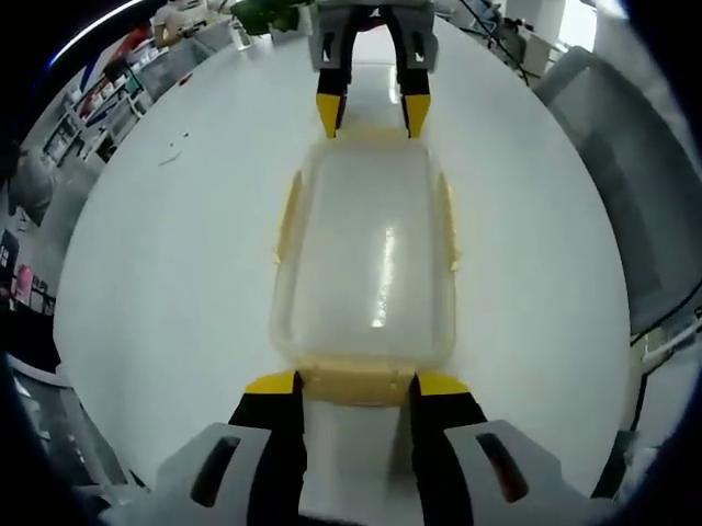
Depth to the yellow end latch at 353,381, please. A rough figure will do. Answer: Approx. 12 cm
Which of the spot at pixel 388,213 and the spot at pixel 290,150 is at the greater distance from the camera? Answer: The spot at pixel 290,150
Which is the more distant of the spot at pixel 350,161 and the spot at pixel 378,248? Answer: The spot at pixel 350,161
what is distance of the round white table at 166,275 to the camera
A rough figure will do. Answer: Approx. 17 cm
depth of the spot at pixel 257,223
A rough figure will do. Answer: Approx. 18 cm
What's the 3D distance the yellow end latch at 353,381 to the spot at pixel 350,161? A rough figure will do. Answer: Approx. 17 cm
How far back from the lens is the spot at pixel 165,279? A rough figure will do. Answer: Approx. 17 cm
Say the depth of the spot at pixel 268,248. A rough figure will do. Answer: Approx. 17 cm
